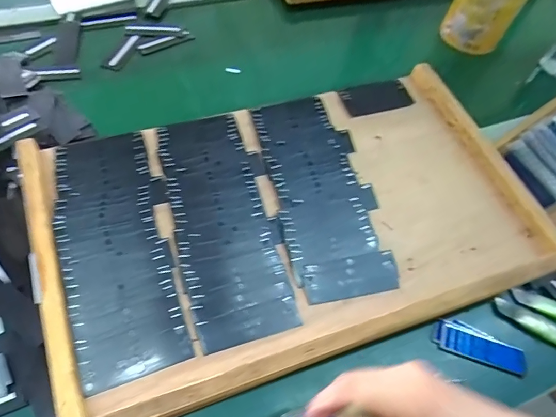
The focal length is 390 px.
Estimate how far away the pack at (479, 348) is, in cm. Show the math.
Endpoints: (431, 332), (527, 368)
Real size ~ 11.1 cm
Size in pixels = sqrt((527 - 431)**2 + (368 - 332)**2) = 103 px
Depth = focal length * real size / size in pixels = 390 * 11.1 / 103 = 42.0 cm
